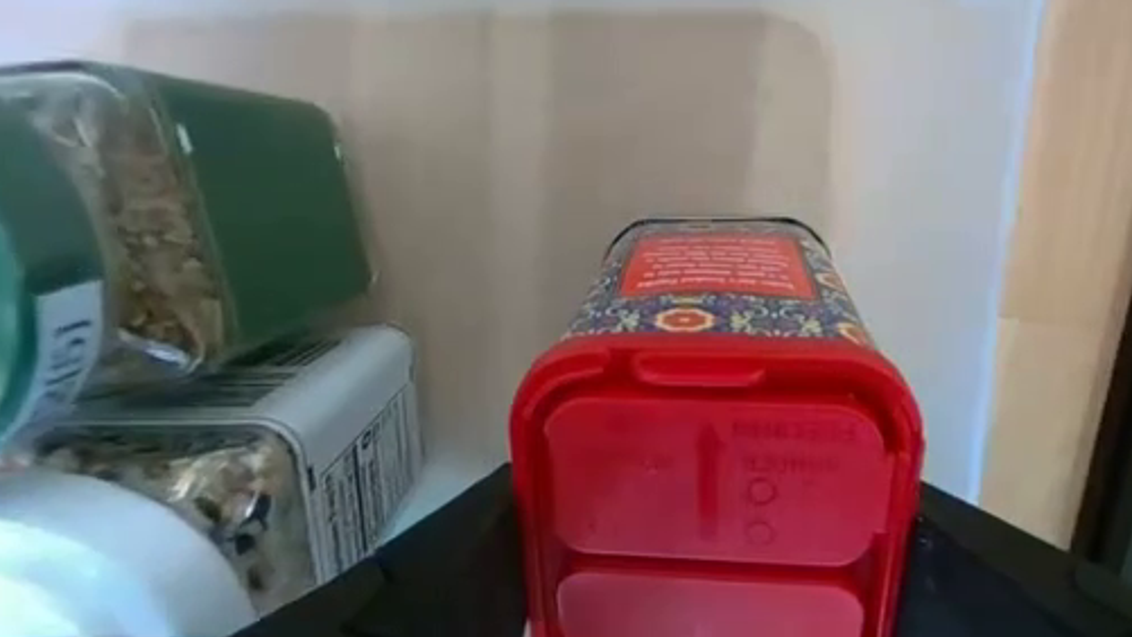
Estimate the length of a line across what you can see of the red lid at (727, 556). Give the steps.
Physical size ≈ 4.5 cm
Endpoints: (527, 556), (902, 556)
Size in the image = 902 − 527 = 375 px
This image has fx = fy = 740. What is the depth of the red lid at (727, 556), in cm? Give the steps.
Depth = focal length × physical size / size in the image = 740 × 4.5 / 375 = 8.9 cm
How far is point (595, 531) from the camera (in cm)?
8.7
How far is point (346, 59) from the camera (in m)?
0.17
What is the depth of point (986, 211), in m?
0.18
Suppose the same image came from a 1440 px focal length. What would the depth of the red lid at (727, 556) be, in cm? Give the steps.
Depth = focal length × physical size / size in the image = 1440 × 4.5 / 375 = 17.3 cm
